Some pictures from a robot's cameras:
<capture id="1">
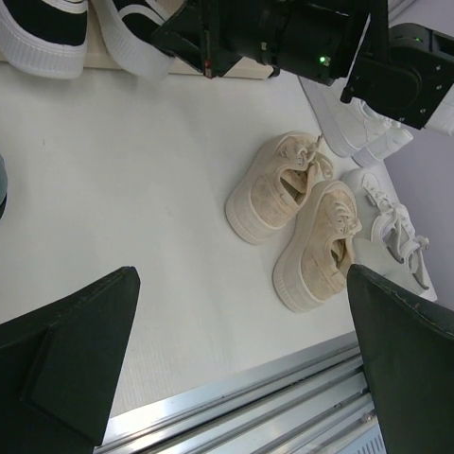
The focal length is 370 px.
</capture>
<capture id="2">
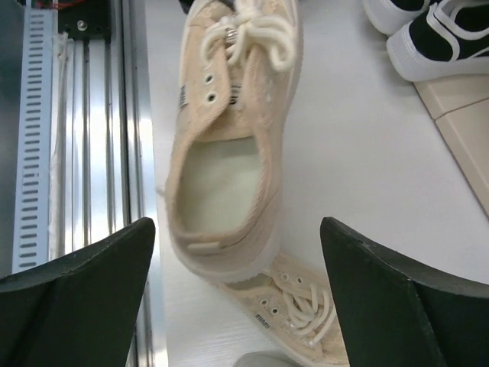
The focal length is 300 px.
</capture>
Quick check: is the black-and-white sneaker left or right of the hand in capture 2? right
